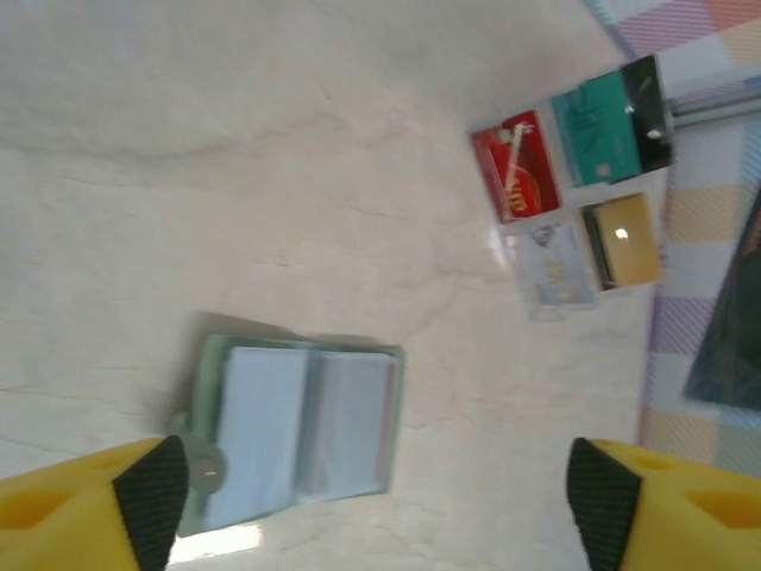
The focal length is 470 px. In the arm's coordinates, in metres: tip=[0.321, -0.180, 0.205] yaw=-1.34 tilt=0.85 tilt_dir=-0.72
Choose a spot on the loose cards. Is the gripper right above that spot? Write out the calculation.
Loose cards: pixel (517, 167)
Where the gripper would land: (119, 361)
Error right in the image ≈ 0.293 m
Error up in the image ≈ 0.136 m
Image right, in the arm's axes = (cos(yaw), sin(yaw)) = (cos(-1.34), sin(-1.34)) = (0.229, -0.973)
Image up, in the arm's axes = (-sin(yaw), cos(yaw)) = (0.973, 0.229)
Move = error right × image right + error up × image up = 0.293 × (0.229, -0.973) + 0.136 × (0.973, 0.229) = (0.199, -0.254) m
New position = tip + move = (0.321, -0.180) + (0.199, -0.254) = (0.520, -0.434) m
Length of the move = √(0.199² + (-0.254)²) = 0.323 m
Lined up (within 0.02 m)? 0.323 ≥ 0.02, so no
